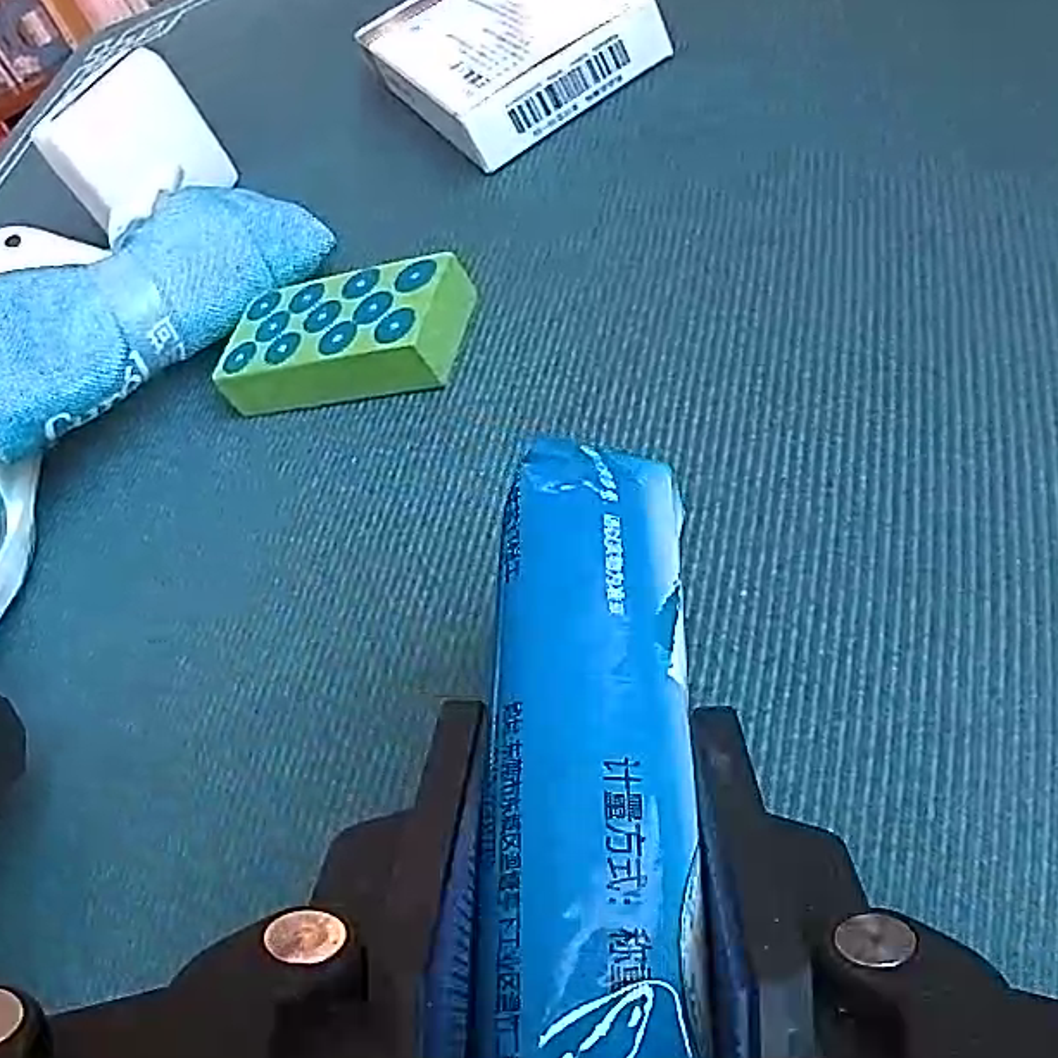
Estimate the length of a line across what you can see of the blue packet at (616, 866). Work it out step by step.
Real size ≈ 1.9 cm
Edges: (479, 864), (697, 868)
Size in pixels = √((697 − 479)² + (868 − 864)²) = 218 px
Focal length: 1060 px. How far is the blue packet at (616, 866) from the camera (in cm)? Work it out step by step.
Depth = focal length × real size ÷ size in pixels = 1060 × 1.9 ÷ 218 = 9.2 cm
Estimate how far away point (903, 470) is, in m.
0.167
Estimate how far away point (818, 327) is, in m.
0.194
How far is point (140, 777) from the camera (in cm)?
19.1
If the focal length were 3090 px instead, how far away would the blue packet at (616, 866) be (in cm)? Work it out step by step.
Depth = focal length × real size ÷ size in pixels = 3090 × 1.9 ÷ 218 = 26.9 cm
